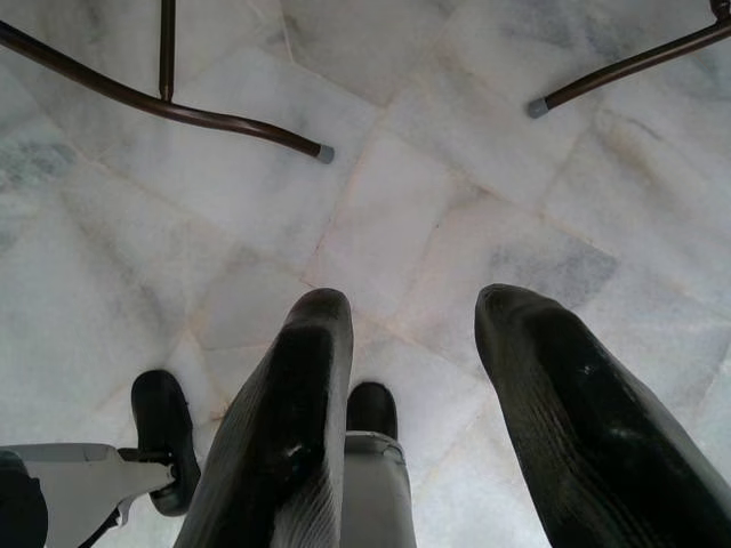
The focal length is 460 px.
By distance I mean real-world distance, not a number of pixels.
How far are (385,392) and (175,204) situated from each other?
426mm

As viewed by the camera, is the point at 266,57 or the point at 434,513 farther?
the point at 266,57

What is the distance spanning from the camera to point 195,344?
0.669m

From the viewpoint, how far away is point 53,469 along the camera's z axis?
0.358 meters

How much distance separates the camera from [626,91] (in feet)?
2.359

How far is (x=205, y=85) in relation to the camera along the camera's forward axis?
74.4 centimetres

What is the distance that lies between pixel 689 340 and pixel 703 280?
9.2 cm

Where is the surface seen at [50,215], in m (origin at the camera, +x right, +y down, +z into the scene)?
(-0.491, -0.088, 0.714)

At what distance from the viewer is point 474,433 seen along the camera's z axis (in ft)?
2.083

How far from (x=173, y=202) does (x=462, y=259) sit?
0.449 metres

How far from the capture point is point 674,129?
27.80 inches

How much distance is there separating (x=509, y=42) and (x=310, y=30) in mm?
328

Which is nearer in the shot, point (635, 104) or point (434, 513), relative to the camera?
point (434, 513)

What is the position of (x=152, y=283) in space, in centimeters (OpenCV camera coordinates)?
(-31.9, 1.8, 68.7)

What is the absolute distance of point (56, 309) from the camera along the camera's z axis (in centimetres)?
68.6

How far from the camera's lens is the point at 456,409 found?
2.103 ft

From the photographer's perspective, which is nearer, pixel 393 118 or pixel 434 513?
pixel 434 513

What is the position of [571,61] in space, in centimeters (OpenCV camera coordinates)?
(32.9, -33.8, 73.3)

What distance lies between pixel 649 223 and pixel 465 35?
1.351 feet

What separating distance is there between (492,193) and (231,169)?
1.326ft

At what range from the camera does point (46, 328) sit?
682 millimetres
